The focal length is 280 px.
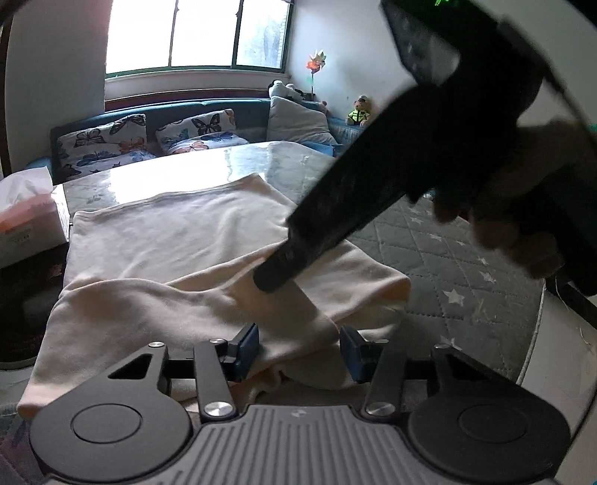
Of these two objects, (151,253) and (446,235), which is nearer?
(151,253)

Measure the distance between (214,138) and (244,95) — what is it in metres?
0.926

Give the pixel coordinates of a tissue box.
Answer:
(29, 224)

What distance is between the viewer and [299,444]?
0.160ft

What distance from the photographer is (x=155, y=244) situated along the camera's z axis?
0.836 ft

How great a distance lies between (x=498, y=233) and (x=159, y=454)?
0.140 meters

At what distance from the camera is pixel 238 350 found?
10.7 cm

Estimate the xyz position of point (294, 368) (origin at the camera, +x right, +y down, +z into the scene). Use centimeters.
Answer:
(-0.3, 6.0, 15.1)

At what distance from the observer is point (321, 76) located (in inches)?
94.44

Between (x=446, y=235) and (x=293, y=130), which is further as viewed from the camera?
(x=293, y=130)

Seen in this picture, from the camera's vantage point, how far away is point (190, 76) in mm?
2038

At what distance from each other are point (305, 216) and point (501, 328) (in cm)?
23.9

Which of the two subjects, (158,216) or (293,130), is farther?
(293,130)

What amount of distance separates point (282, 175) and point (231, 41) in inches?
112.10

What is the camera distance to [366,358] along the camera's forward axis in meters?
0.096

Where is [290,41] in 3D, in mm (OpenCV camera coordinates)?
(-115, -2595, 2480)

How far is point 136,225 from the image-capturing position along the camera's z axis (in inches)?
11.08

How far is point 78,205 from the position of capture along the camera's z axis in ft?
1.052
